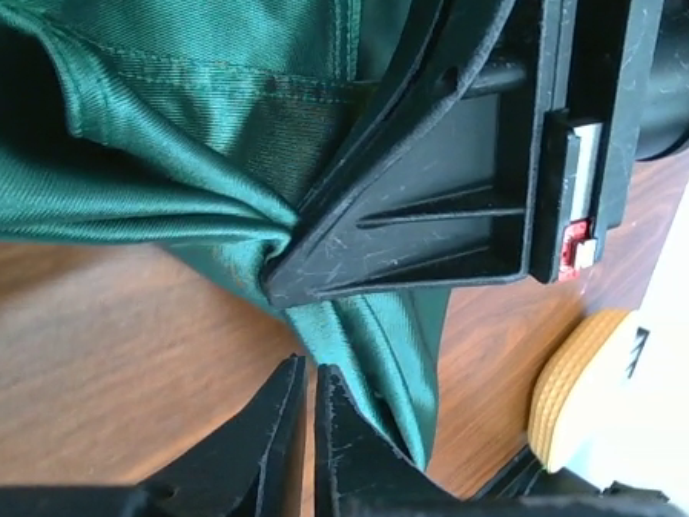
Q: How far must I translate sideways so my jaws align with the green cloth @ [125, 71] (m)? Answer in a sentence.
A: For the fingers to line up with the green cloth, the hand should shift 0.045 m to the left.
